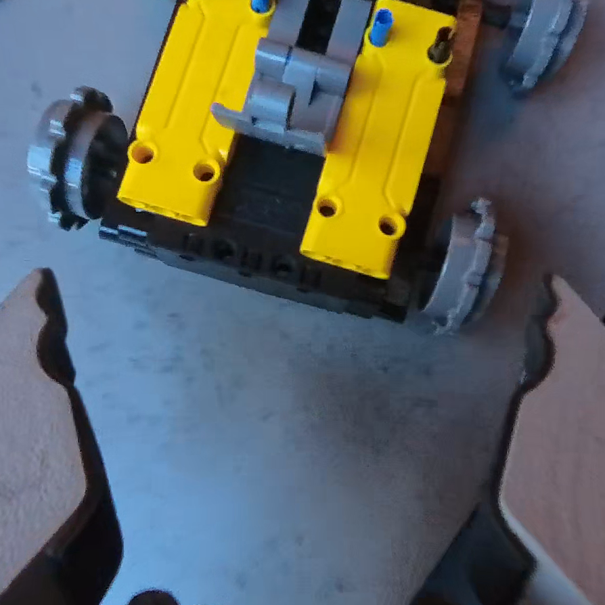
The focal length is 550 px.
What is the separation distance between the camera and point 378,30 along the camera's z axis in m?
0.138

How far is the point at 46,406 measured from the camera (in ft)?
0.280

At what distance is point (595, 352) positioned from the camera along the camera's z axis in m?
0.097

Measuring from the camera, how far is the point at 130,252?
0.173 metres

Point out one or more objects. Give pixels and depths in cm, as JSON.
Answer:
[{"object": "grey table", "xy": [281, 434], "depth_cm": 16.7}]

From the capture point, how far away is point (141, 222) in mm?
142

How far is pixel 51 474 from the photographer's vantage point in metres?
0.074

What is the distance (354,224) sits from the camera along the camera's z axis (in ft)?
0.448

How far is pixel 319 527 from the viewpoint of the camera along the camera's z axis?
16.3cm
